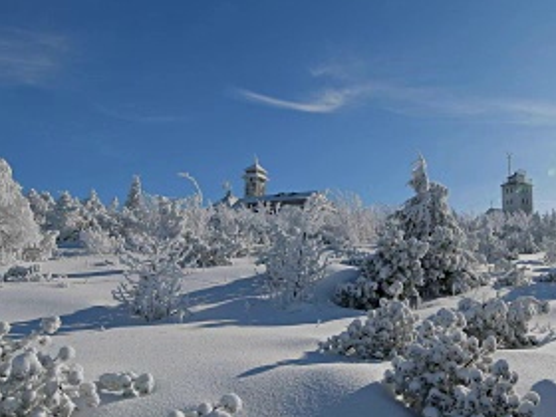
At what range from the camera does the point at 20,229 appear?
18.4 meters

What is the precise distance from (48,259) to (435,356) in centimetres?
1795

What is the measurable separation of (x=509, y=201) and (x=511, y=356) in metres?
73.3

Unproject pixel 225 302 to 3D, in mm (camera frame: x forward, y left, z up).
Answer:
(11693, 1025, -2094)

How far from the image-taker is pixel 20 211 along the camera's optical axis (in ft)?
60.9

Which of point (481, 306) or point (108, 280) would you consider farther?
point (108, 280)

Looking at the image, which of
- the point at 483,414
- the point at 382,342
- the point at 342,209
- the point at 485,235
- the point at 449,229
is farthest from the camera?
the point at 342,209

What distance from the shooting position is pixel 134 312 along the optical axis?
9.62 meters

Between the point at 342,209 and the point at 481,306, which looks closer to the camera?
the point at 481,306

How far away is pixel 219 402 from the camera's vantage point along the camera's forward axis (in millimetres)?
4671

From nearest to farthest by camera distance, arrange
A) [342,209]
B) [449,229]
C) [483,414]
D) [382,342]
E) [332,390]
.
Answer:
1. [483,414]
2. [332,390]
3. [382,342]
4. [449,229]
5. [342,209]

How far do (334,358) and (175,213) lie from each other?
666 inches

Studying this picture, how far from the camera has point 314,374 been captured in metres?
5.49

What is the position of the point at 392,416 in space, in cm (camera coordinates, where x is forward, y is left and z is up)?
(488, -114, -208)

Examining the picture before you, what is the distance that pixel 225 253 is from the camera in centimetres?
1810

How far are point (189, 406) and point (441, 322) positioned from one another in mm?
3095

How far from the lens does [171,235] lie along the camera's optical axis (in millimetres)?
21484

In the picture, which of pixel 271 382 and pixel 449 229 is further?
pixel 449 229

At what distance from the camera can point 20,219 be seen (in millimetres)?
18485

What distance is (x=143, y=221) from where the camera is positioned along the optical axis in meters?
25.0

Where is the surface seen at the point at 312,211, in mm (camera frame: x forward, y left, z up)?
(14712, -1082, -121)

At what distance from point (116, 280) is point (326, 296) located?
5173 millimetres

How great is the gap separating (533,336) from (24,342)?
22.7ft
